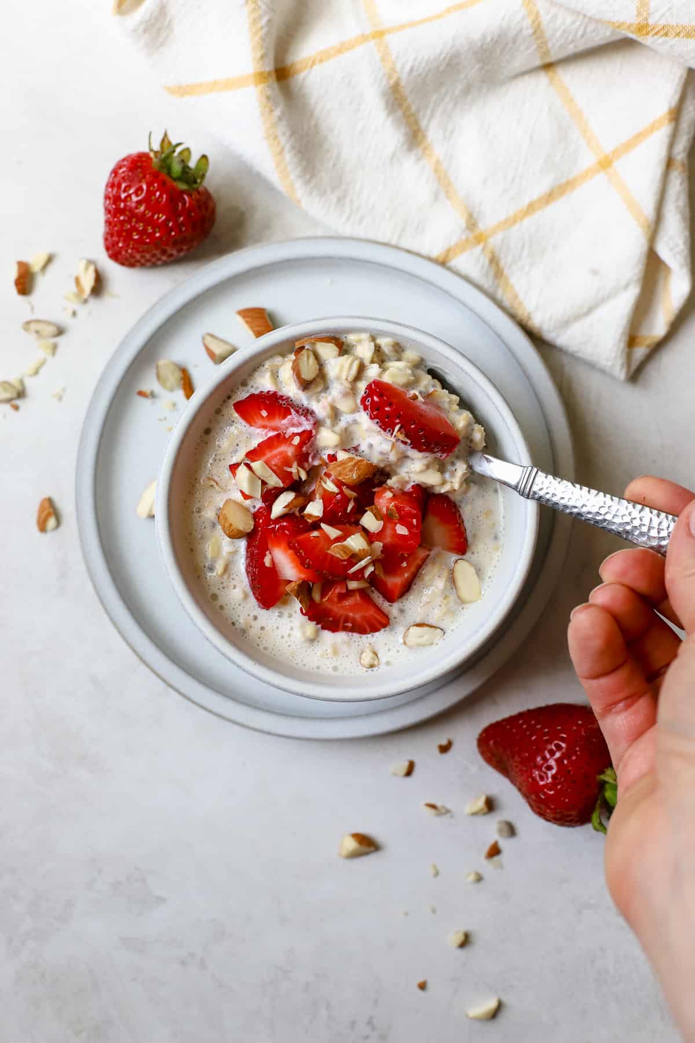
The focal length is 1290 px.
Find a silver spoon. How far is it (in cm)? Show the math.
Position in the image: (580, 503)
Edges: (468, 459), (670, 536)
Size in the image = √((670 − 468)² + (536 − 459)²) = 216 px
True size ≈ 7.3 cm
Distance = focal length × true size / size in the image = 1290 × 7.3 / 216 = 43.6 cm
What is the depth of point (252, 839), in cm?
51.9
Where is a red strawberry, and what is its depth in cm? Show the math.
Position in the image: (156, 207)
Edges: (126, 267), (186, 148)
Size in the image = √((186 − 126)² + (267 − 148)²) = 133 px
True size ≈ 5.0 cm
Distance = focal length × true size / size in the image = 1290 × 5.0 / 133 = 48.5 cm
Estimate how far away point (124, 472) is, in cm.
50.0
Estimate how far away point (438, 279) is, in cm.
48.6
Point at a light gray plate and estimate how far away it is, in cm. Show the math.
Position in the image: (143, 442)
Edges: (147, 663), (430, 263)
Size in the image = √((430 − 147)² + (663 − 263)²) = 490 px
True size ≈ 18.8 cm
Distance = focal length × true size / size in the image = 1290 × 18.8 / 490 = 49.5 cm
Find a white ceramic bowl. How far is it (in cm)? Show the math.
Position in the image: (474, 615)
Edges: (158, 483), (530, 558)
Size in the image = √((530 − 158)² + (558 − 483)²) = 379 px
True size ≈ 13.3 cm
Distance = focal length × true size / size in the image = 1290 × 13.3 / 379 = 45.3 cm
